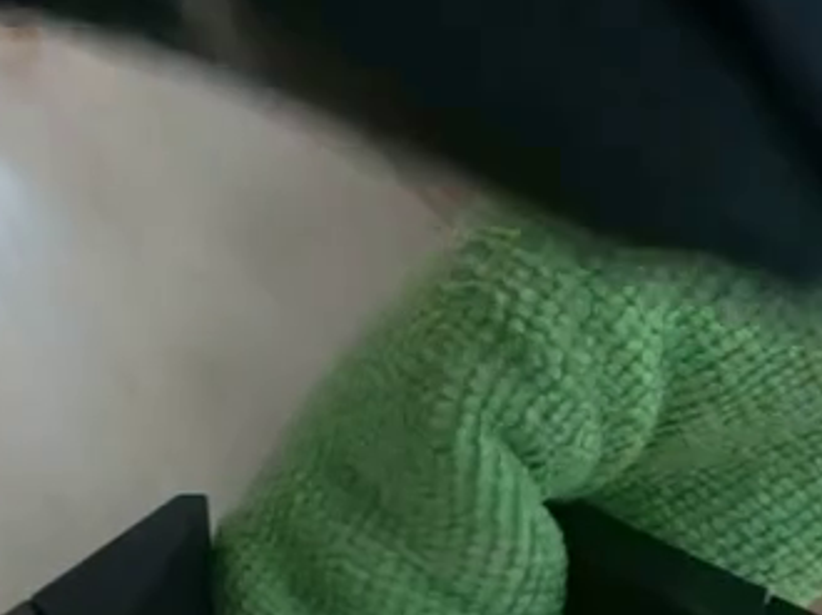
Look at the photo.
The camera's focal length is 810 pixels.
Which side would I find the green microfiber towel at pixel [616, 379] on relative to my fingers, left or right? Confirmed: right.
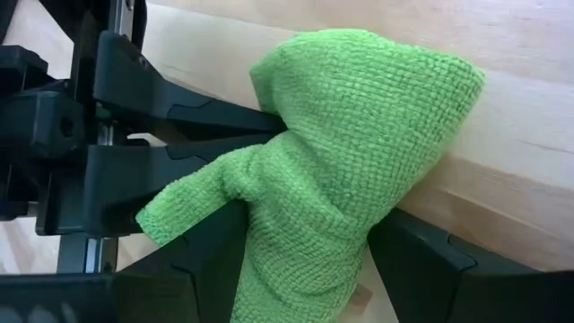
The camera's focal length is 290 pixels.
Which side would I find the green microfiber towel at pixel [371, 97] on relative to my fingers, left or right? Confirmed: right.
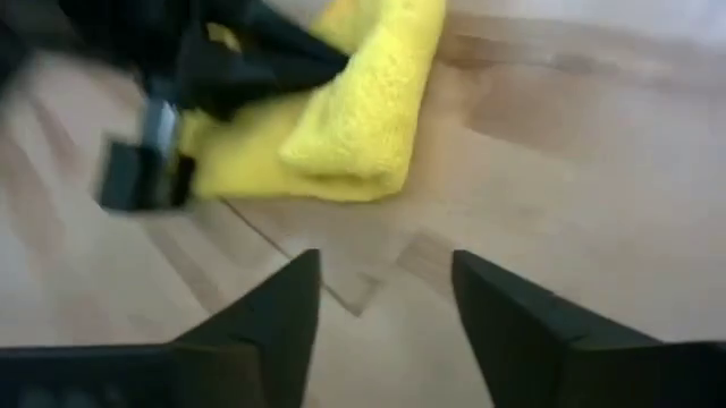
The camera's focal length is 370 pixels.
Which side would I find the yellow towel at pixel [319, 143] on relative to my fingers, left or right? Confirmed: left.
